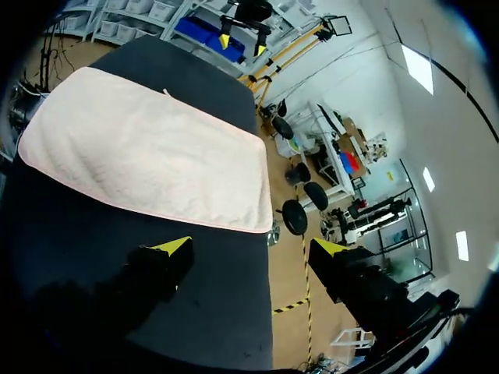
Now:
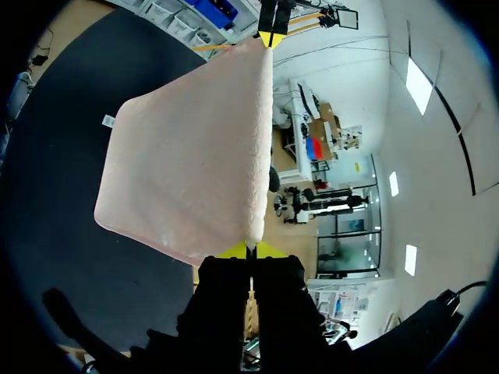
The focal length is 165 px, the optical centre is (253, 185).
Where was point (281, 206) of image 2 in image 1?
[328, 229]
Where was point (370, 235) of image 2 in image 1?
[416, 241]
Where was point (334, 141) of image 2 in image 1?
[364, 154]
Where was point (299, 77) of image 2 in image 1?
[317, 97]
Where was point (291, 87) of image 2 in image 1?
[312, 108]
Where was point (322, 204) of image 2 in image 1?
[367, 219]
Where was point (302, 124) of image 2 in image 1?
[333, 140]
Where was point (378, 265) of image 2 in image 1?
[431, 267]
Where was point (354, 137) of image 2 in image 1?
[380, 146]
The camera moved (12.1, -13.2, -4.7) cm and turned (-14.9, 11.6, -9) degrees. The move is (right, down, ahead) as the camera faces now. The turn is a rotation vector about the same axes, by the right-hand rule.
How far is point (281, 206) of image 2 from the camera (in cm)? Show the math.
Same point in image 1: (328, 229)
Lens distortion: too large to triangulate
Estimated depth ≈ 241.1 cm
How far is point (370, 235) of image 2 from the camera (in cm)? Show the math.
Same point in image 1: (416, 241)
Lens distortion: too large to triangulate
Estimated depth ≈ 309.0 cm
